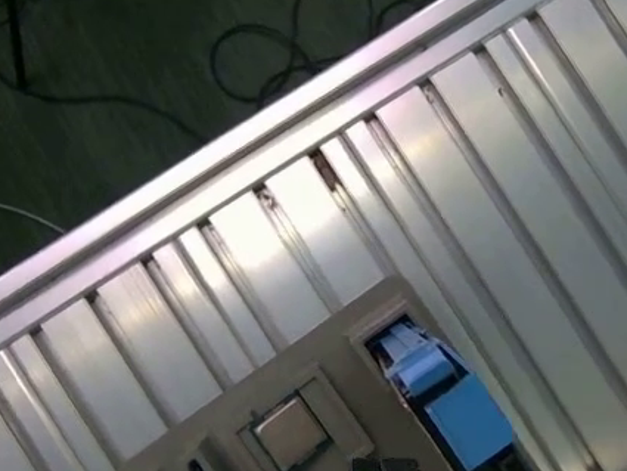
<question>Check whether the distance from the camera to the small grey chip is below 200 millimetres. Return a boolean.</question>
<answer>false</answer>
